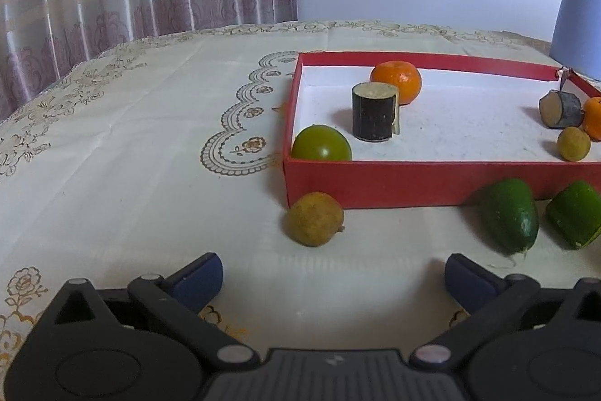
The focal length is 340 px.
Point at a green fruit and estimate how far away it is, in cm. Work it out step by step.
Location: (317, 142)
Endpoints: (294, 141), (348, 143)
Size in the image = √((348 - 294)² + (143 - 141)²) = 54 px
Physical size ≈ 3.1 cm
Depth = focal length × physical size / size in the image = 340 × 3.1 / 54 = 19.5 cm
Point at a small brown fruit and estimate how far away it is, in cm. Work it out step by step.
Location: (315, 217)
Endpoints: (291, 237), (337, 202)
Size in the image = √((337 - 291)² + (237 - 202)²) = 58 px
Physical size ≈ 2.9 cm
Depth = focal length × physical size / size in the image = 340 × 2.9 / 58 = 17.0 cm
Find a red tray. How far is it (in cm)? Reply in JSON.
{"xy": [491, 148], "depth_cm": 24.4}
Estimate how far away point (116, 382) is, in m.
0.04
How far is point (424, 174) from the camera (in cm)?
17.3
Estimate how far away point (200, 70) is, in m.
0.40
